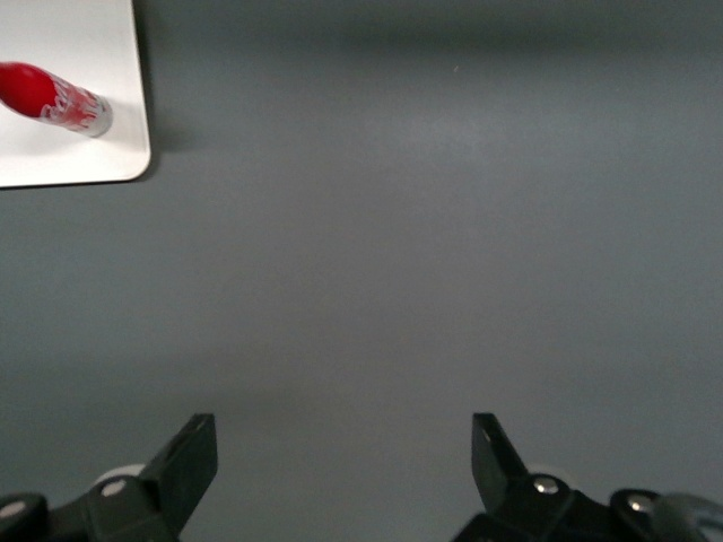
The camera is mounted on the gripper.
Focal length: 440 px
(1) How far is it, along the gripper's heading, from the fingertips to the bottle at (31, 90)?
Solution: 0.270 meters
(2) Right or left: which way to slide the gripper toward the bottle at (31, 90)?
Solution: Left
